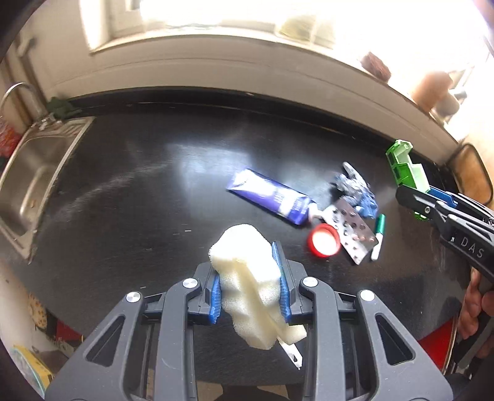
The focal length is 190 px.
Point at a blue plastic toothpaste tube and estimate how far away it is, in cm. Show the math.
Pixel: (278, 198)
Endpoints: (234, 175), (308, 213)
Size in the image = √((308 − 234)² + (213 − 175)²) = 83 px
Physical size ≈ 13.4 cm
Distance from the camera = focal length × physical size / size in the image = 190 × 13.4 / 83 = 30.7 cm
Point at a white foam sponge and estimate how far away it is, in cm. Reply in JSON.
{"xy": [242, 259], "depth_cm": 9.2}
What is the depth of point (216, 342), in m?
0.196
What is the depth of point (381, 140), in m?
0.385
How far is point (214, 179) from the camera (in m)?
0.305
